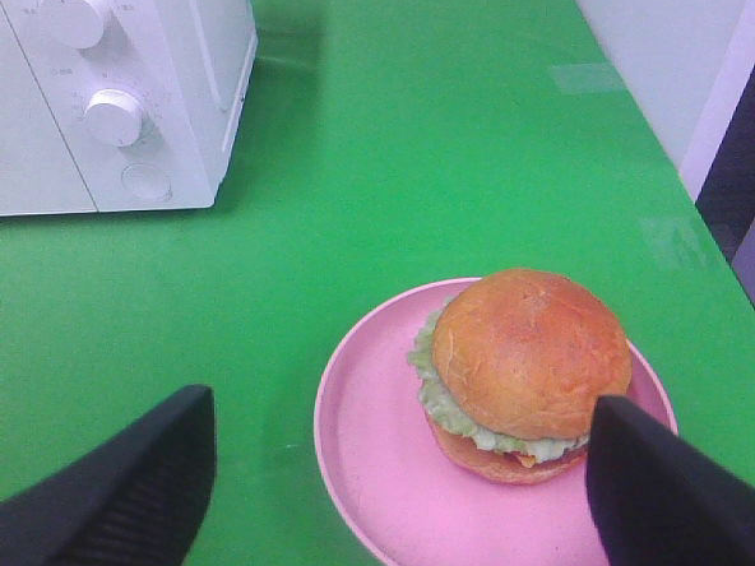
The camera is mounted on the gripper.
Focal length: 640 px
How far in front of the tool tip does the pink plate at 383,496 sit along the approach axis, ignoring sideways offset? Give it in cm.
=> 19
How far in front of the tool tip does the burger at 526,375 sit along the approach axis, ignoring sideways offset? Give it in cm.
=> 17
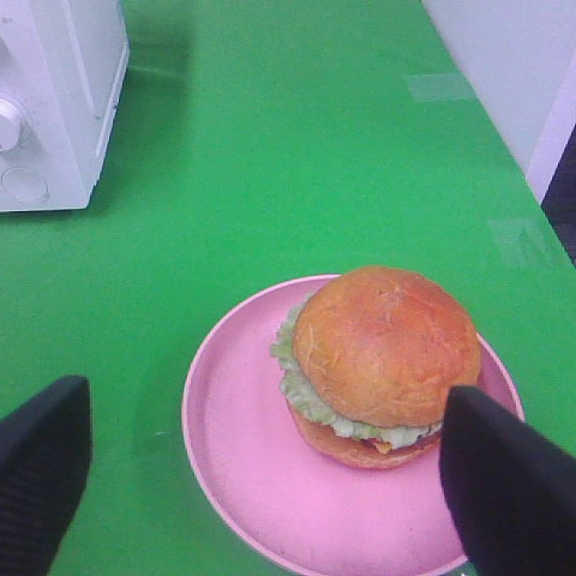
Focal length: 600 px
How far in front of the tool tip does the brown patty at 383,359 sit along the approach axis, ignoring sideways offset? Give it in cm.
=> 17
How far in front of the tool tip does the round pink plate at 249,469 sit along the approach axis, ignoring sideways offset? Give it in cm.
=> 20
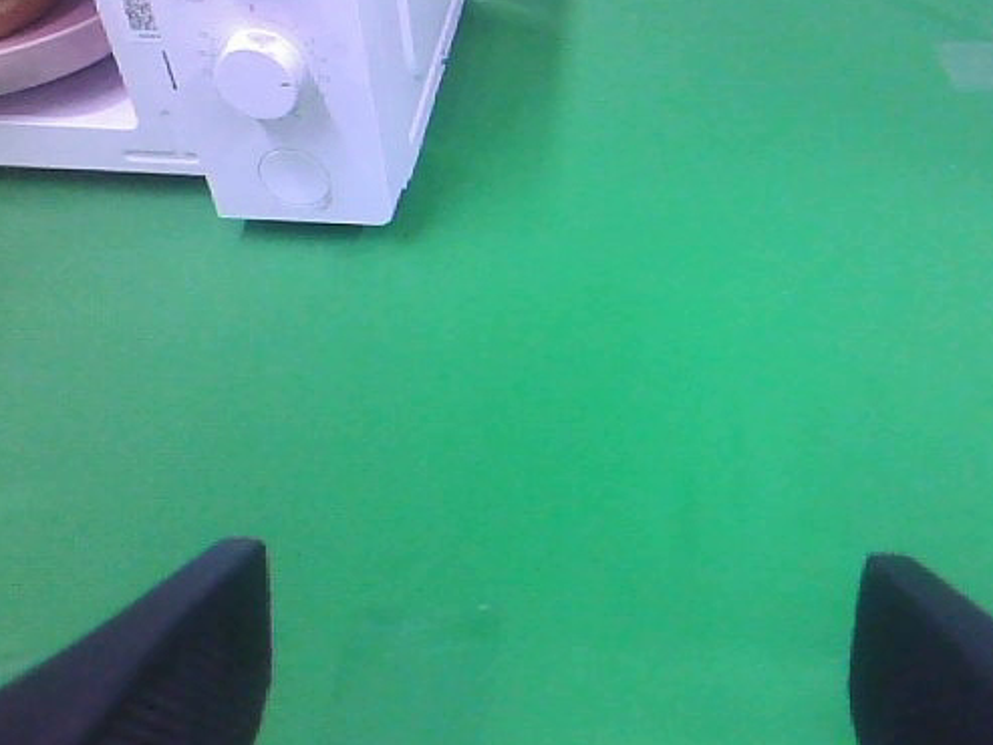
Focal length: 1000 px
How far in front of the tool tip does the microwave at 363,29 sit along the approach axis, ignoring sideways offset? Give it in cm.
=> 37
